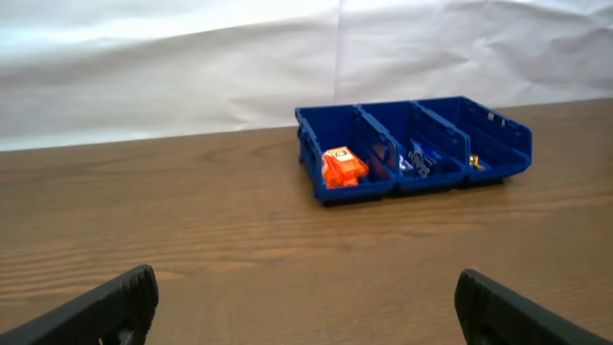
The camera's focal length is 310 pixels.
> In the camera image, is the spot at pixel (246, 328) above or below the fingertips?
below
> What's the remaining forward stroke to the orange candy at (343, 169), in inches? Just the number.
11.8
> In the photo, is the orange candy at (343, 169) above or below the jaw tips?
above
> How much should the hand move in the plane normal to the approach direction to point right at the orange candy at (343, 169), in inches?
1.5 right and 4.1 down
